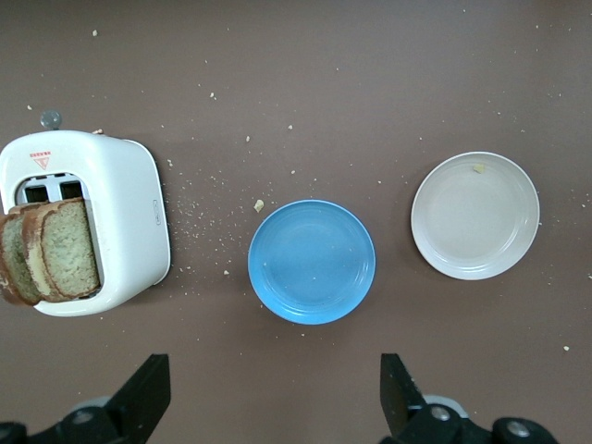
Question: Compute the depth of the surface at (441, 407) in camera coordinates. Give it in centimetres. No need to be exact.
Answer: 10 cm.

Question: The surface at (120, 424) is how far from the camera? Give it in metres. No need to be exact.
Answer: 0.11 m.

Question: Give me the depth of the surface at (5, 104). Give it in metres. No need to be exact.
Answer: 0.56 m.

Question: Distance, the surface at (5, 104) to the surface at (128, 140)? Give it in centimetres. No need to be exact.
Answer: 20 cm.

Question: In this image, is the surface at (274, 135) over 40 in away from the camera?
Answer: No.

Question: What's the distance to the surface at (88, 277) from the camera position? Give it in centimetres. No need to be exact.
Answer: 41 cm.

